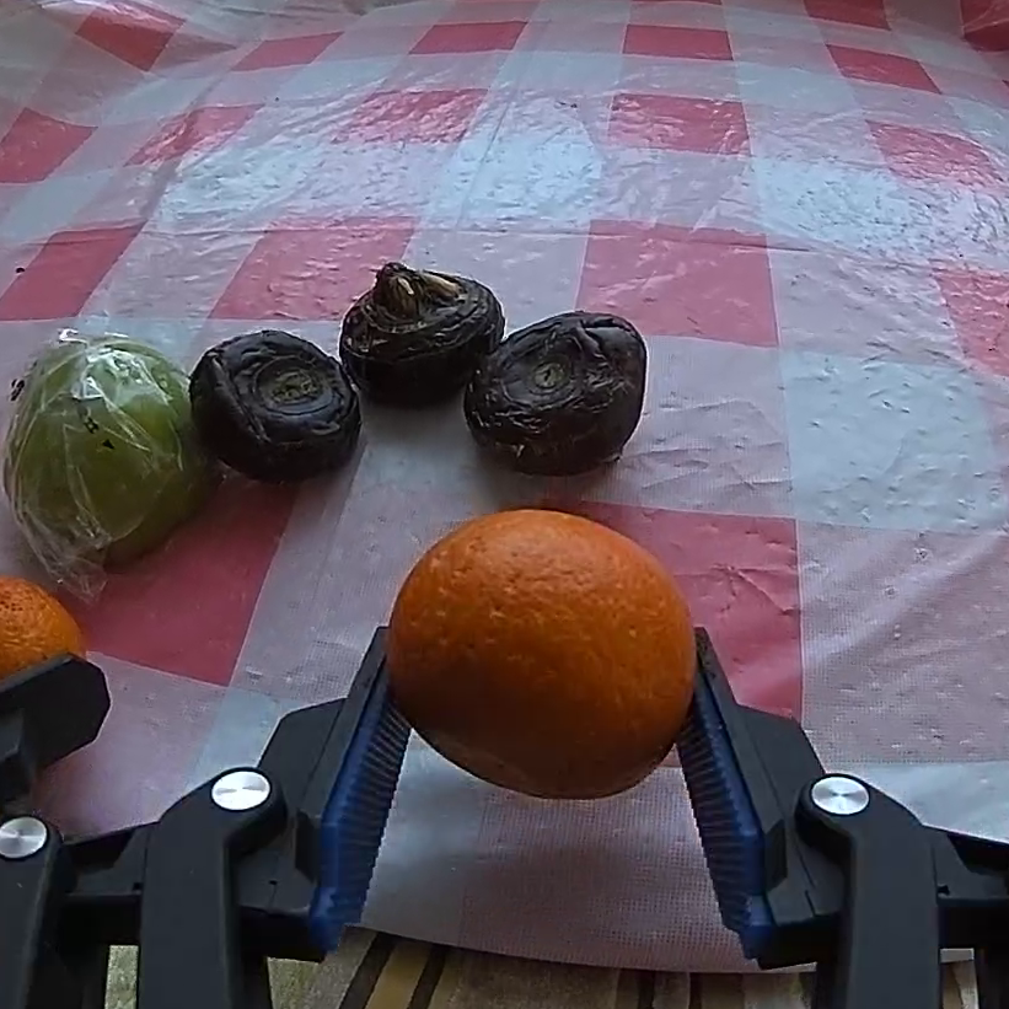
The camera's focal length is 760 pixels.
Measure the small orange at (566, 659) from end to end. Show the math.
Physical span ≈ 4.1 cm
Edge pixels: (396, 603), (690, 701)
Span in the image = √((690 - 396)² + (701 - 603)²) = 310 px
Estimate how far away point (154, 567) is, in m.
0.161
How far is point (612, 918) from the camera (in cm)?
11.1
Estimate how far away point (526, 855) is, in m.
0.119
